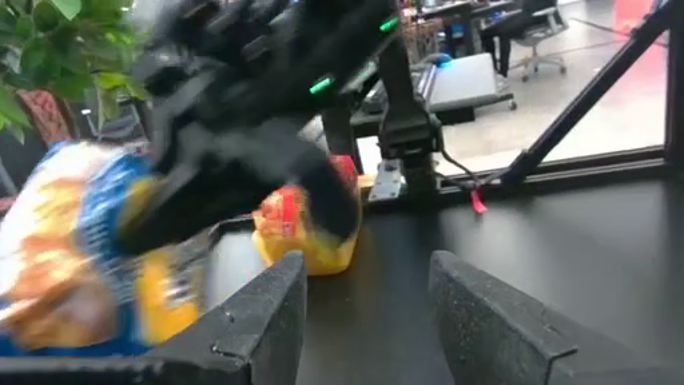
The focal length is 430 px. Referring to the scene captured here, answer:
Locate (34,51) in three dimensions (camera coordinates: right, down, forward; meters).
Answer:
(-0.215, -0.098, 0.294)

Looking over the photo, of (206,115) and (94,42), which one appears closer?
(206,115)

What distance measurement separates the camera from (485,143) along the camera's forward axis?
10.198 ft

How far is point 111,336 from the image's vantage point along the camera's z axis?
199 millimetres

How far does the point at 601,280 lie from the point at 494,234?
14.2cm

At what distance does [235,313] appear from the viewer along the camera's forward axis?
0.234 feet

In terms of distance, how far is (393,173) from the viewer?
30.94 inches

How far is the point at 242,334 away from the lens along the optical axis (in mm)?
64

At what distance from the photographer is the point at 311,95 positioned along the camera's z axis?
0.762 ft

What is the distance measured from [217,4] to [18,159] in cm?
568.8

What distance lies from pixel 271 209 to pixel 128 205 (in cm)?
33.4

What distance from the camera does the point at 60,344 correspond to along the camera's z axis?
0.189 metres

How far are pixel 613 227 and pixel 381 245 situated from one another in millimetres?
283

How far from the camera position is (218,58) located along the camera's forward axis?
19.6 centimetres

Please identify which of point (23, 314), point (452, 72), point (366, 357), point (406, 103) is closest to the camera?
point (23, 314)

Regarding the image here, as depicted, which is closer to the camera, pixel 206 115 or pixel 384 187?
pixel 206 115

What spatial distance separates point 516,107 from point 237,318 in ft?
13.028

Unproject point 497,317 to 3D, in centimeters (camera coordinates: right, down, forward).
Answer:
(2.6, 2.1, 7.2)

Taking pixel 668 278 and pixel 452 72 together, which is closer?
pixel 668 278

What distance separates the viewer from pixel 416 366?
0.394 meters

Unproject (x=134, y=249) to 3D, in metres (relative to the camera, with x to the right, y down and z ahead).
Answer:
(-0.102, 0.028, 0.210)

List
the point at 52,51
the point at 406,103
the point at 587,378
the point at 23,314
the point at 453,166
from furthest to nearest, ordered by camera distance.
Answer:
1. the point at 453,166
2. the point at 406,103
3. the point at 52,51
4. the point at 23,314
5. the point at 587,378
